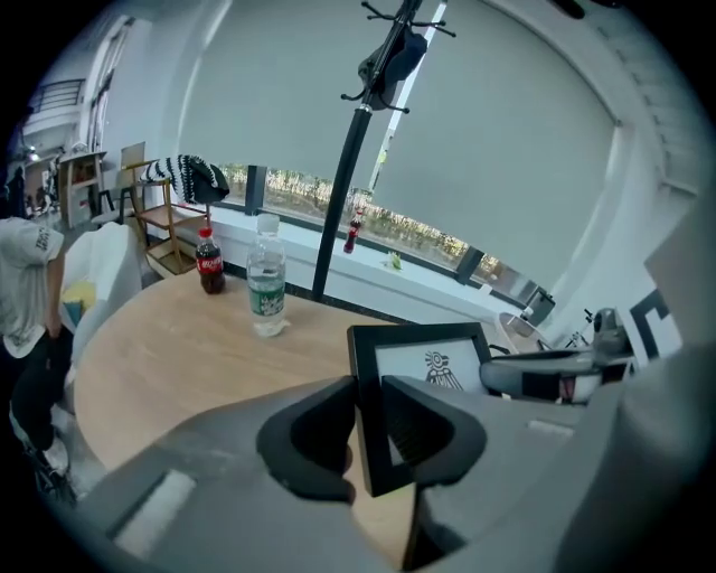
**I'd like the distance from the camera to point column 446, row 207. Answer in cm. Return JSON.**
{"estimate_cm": 87.3}

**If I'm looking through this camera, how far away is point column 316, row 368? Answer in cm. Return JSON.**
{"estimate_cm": 28.5}

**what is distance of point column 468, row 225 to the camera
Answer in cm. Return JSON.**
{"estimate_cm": 90.5}

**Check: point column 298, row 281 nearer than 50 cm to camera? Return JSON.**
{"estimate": false}

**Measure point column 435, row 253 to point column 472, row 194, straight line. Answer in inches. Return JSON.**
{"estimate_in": 18.8}

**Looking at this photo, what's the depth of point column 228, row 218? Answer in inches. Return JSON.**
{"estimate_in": 36.3}

